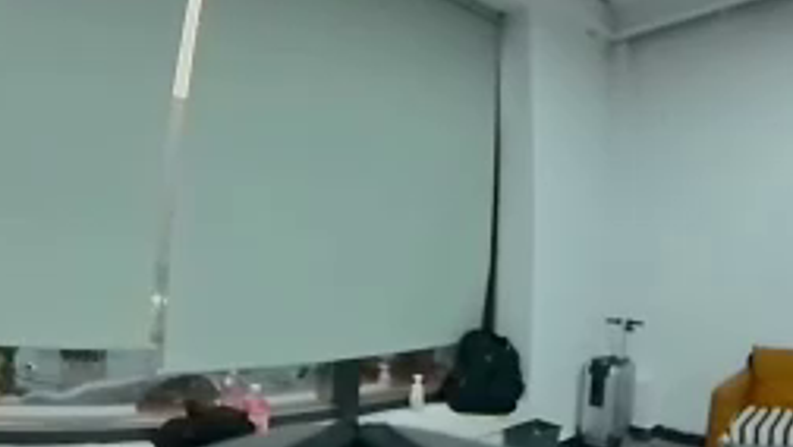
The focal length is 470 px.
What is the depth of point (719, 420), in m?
1.806
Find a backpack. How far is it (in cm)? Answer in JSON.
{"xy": [489, 385], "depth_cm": 212.8}
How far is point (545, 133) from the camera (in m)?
2.513
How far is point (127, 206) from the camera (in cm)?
148.1
